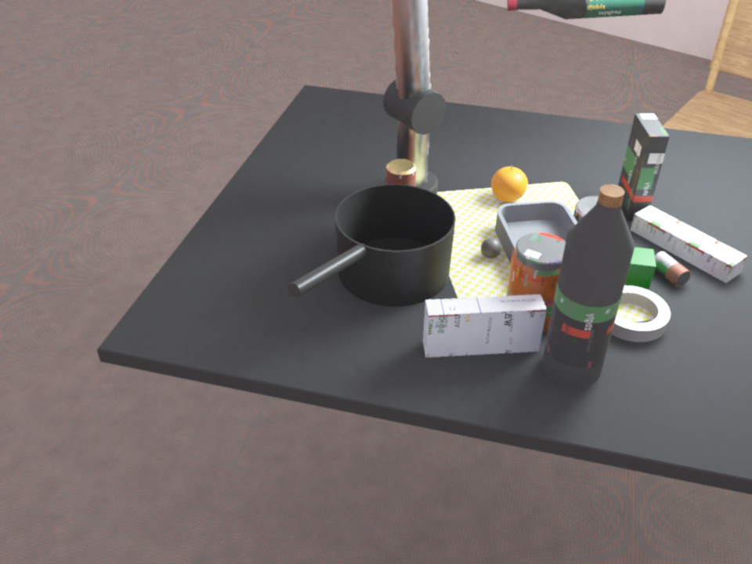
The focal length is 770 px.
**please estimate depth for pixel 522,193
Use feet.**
4.9

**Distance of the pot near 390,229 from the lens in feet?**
4.6

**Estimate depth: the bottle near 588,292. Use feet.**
3.3

